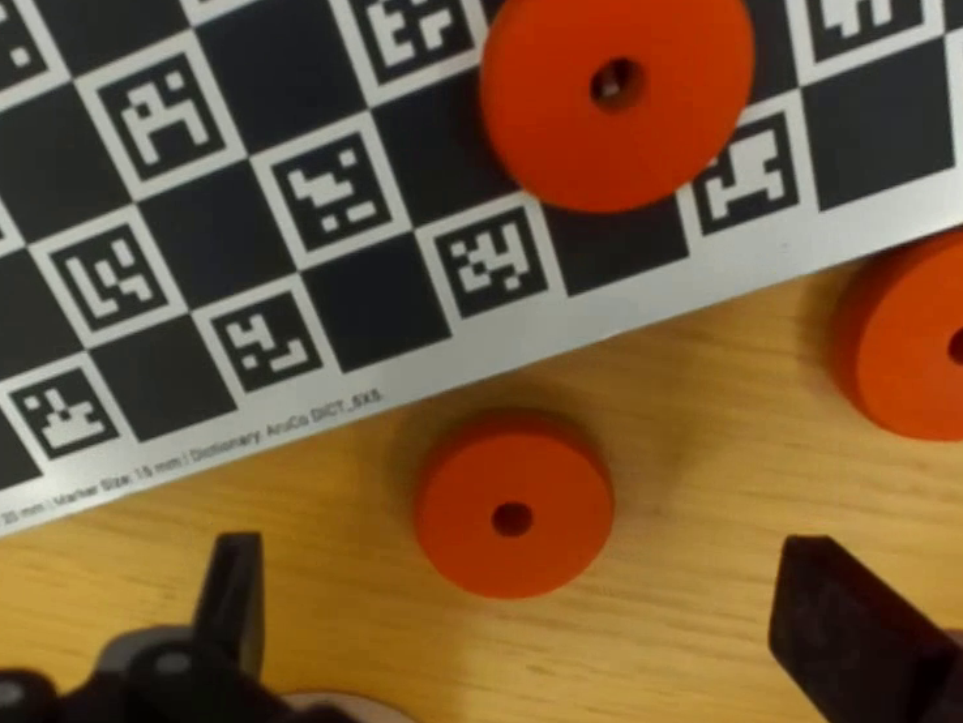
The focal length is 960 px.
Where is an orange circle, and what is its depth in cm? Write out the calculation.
Location: (512, 563)
Edge pixels: (412, 503), (615, 503)
Apparent size = 615 − 412 = 203 px
Actual size ≈ 3.6 cm
Distance from the camera = focal length × actual size / apparent size = 960 × 3.6 / 203 = 17.0 cm
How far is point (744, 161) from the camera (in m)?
0.147
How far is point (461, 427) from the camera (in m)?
0.178
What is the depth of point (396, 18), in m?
0.139
